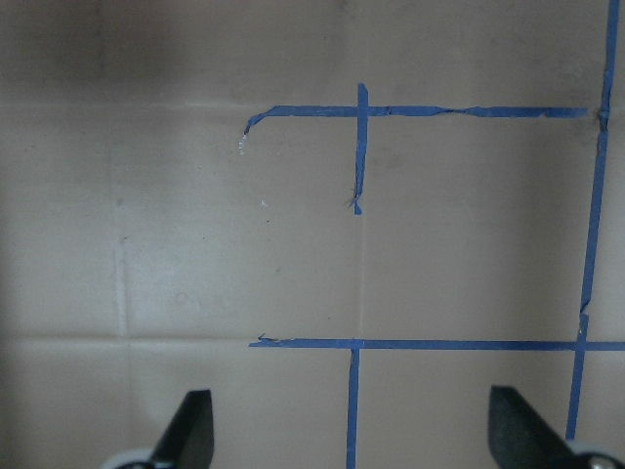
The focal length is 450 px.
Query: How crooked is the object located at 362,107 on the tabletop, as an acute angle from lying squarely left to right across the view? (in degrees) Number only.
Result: 88
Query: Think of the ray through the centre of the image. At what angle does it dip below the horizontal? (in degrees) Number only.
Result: 81
